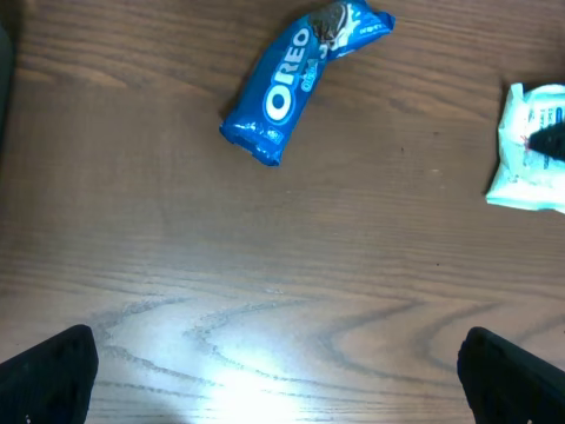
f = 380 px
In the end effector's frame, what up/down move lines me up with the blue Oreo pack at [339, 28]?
2.8in up

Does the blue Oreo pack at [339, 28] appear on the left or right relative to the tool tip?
Right

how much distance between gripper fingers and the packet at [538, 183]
About 15.3in

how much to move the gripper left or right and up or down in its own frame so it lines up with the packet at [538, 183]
10.2in right, 2.6in down

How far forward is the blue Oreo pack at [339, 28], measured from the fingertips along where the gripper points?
About 11.1in

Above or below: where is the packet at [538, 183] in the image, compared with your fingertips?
Above

